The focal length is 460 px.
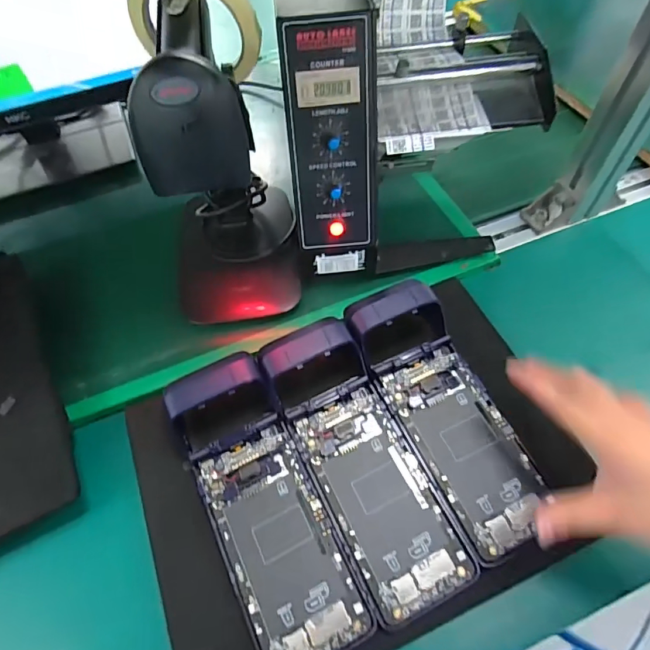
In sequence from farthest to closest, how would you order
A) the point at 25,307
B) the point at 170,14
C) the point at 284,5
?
the point at 25,307, the point at 284,5, the point at 170,14

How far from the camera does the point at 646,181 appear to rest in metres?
0.537

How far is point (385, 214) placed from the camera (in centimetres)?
55.7

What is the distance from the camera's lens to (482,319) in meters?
0.447

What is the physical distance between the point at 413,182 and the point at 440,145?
163 millimetres

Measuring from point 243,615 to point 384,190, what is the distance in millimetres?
446

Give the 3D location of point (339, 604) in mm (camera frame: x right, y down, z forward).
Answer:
(10, 190, 324)

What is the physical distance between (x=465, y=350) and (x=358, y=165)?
20.0 cm

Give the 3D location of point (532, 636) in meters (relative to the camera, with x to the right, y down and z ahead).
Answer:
(0.152, 0.227, 0.350)

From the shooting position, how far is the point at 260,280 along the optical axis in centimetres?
43.8

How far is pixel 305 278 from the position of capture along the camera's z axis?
0.458 metres

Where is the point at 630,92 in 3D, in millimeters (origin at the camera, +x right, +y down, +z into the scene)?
(262, -200, 389)

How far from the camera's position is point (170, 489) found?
0.369 meters

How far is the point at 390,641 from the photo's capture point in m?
0.317

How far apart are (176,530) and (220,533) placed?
0.035 meters

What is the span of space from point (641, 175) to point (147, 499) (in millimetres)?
635

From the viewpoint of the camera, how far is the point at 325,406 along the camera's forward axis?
0.389 m

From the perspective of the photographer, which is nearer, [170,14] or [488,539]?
[170,14]

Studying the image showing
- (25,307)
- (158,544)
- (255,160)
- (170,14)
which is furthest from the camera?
(255,160)

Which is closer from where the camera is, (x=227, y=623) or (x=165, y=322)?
(x=227, y=623)

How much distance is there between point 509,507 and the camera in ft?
1.149

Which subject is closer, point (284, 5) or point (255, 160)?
point (284, 5)

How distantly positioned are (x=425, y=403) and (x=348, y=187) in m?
0.193
